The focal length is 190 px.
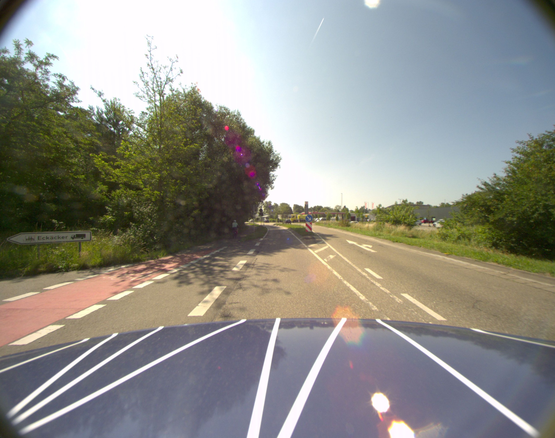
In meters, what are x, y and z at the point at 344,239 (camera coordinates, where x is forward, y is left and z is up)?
(15.36, -5.21, -1.47)

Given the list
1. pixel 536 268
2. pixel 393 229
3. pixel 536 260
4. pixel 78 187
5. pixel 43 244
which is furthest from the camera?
pixel 393 229

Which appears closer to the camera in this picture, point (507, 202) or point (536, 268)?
point (536, 268)

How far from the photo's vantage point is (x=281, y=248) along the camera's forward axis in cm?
1119

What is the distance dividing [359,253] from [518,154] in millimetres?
7191

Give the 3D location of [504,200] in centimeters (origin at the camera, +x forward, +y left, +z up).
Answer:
(741, -860, 79)

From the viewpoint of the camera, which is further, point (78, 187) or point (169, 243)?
point (78, 187)

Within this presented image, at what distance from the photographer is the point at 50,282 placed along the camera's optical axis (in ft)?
18.8

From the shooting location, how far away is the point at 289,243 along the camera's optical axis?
46.0 feet

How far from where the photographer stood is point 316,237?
680 inches

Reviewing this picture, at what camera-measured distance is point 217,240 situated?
1736cm

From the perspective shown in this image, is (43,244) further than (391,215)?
No

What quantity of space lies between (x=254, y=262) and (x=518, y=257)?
10321 millimetres

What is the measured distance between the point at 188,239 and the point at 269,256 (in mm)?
9005

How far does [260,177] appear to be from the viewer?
19.2 m

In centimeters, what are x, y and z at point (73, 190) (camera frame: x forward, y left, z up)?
(1390, 1463, 220)

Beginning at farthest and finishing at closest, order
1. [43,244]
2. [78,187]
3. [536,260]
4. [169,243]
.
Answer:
1. [78,187]
2. [169,243]
3. [536,260]
4. [43,244]

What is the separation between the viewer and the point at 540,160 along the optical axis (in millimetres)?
7125

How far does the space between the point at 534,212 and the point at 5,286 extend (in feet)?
53.0

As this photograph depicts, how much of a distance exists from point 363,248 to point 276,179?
14.9 meters

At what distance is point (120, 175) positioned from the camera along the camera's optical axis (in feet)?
36.2

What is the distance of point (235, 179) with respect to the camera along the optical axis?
21.2 meters

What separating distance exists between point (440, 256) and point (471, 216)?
2.58 m
